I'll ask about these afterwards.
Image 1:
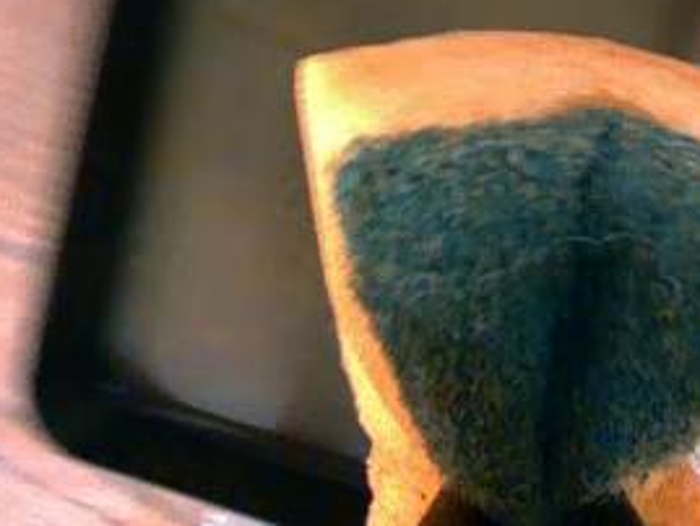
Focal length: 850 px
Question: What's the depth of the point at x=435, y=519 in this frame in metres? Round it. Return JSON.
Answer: {"result_m": 0.08}

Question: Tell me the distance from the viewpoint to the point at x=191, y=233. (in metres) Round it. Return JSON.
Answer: {"result_m": 0.32}

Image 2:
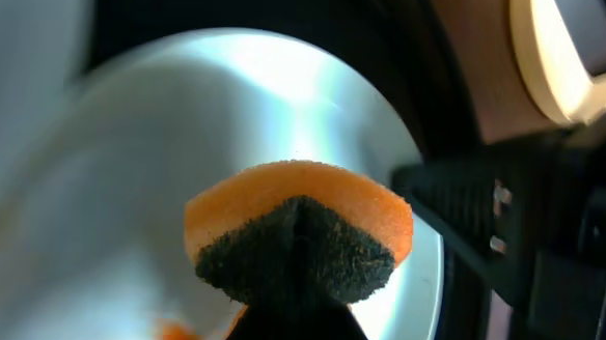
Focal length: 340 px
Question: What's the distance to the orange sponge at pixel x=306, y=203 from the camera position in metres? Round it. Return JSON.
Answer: {"result_m": 0.07}

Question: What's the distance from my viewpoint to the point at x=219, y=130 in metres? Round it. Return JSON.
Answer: {"result_m": 0.13}

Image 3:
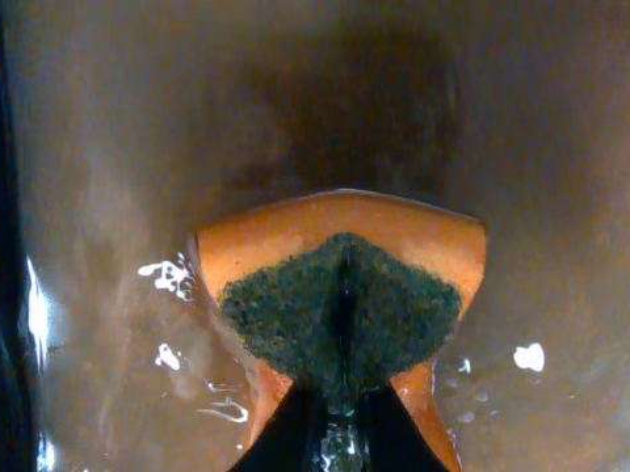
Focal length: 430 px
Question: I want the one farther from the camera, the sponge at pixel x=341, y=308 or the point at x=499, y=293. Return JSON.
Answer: {"result": "point at x=499, y=293"}

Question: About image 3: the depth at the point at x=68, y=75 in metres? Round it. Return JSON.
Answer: {"result_m": 0.09}

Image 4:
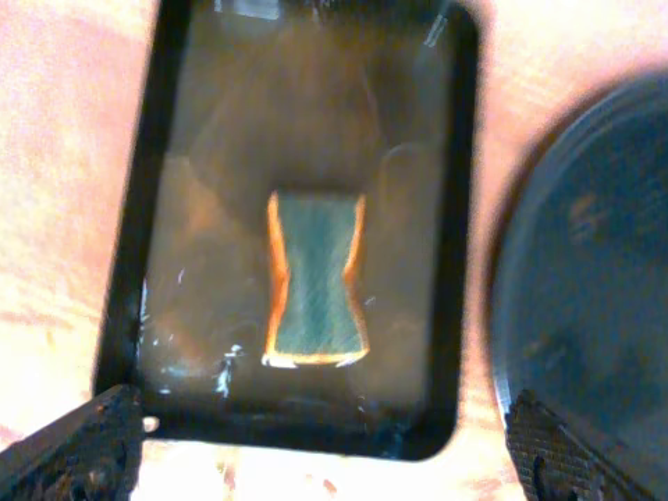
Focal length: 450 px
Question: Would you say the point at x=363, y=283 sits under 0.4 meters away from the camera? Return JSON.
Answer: {"result": true}

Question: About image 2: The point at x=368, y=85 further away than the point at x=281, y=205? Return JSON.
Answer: {"result": true}

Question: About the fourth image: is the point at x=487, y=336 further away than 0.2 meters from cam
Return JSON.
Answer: {"result": true}

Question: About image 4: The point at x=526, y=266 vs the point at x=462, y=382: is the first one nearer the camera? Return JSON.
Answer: {"result": false}

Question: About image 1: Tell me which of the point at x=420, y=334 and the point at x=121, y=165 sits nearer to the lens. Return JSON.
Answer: {"result": "point at x=420, y=334"}

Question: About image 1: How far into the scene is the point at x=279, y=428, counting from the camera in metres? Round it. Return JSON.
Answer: {"result_m": 0.32}

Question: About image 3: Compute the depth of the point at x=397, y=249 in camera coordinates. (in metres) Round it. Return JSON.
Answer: {"result_m": 0.07}

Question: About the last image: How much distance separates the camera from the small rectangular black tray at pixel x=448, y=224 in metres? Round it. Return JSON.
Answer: {"result_m": 0.28}

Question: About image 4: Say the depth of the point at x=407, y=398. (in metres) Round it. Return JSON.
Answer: {"result_m": 0.27}

